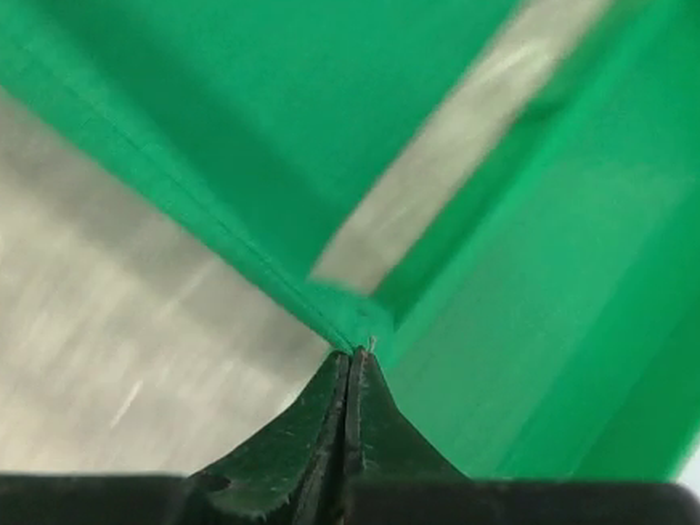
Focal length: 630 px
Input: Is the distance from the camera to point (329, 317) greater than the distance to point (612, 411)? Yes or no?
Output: no
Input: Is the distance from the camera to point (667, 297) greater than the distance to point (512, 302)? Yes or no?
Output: yes
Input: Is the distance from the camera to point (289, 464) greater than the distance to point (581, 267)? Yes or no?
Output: no
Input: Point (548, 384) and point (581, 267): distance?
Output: Measured point to point, point (548, 384) and point (581, 267) are 8.2 cm apart.
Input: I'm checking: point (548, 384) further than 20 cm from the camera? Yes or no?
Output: yes
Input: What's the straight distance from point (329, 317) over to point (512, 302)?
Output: Point (329, 317) and point (512, 302) sit about 13.4 cm from each other.
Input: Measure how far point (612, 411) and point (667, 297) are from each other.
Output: Going straight from point (612, 411) to point (667, 297) covers 9.5 cm.
